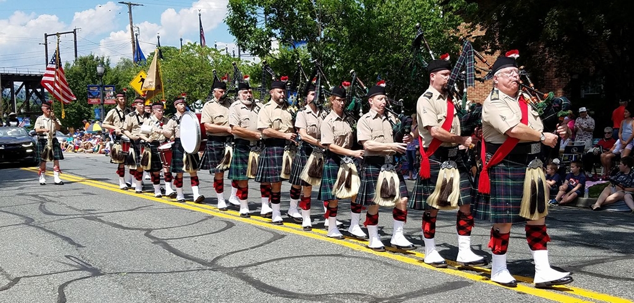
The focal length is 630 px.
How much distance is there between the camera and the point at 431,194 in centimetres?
535

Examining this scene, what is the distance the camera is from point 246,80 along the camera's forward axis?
916cm

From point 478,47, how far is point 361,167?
12.1 m

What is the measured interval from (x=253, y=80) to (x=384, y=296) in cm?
1604

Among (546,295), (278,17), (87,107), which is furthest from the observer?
(87,107)

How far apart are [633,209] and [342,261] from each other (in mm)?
5667

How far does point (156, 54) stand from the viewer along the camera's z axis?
2031 cm

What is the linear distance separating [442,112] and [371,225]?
1529 mm

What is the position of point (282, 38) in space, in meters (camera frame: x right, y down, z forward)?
(-1.01, -3.25, 18.08)

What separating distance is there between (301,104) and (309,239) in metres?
2.36

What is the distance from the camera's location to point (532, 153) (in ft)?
15.4

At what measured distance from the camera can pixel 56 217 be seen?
9.04m

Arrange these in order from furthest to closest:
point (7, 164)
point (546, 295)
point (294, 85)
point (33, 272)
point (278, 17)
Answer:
point (7, 164), point (278, 17), point (294, 85), point (33, 272), point (546, 295)

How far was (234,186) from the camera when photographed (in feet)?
31.3

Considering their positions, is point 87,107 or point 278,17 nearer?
point 278,17

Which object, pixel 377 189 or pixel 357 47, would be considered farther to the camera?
pixel 357 47

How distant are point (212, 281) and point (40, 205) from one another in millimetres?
6333

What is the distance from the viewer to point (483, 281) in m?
4.91

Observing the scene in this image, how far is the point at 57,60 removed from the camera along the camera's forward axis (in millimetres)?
22453

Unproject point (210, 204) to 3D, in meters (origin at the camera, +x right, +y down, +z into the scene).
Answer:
(-1.72, 0.86, 10.14)

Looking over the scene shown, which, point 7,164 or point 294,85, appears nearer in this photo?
point 294,85

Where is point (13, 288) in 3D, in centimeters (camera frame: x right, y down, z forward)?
(-250, 113, 519)

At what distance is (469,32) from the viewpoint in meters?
17.1
